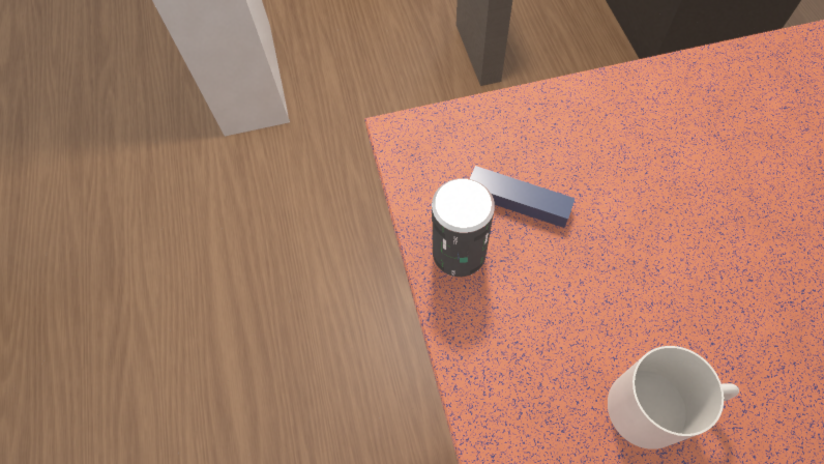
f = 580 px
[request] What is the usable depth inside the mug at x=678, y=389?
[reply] 0.087 m.
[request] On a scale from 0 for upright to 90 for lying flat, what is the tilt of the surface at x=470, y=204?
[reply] 90°.
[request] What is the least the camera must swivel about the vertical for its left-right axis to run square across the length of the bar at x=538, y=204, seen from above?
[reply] 63°.
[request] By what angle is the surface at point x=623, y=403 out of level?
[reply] 90°.
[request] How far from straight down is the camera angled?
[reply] 28°.
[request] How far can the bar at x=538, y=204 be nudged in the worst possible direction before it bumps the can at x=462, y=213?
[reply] 0.050 m.
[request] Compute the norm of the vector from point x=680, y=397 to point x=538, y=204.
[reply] 0.272 m.
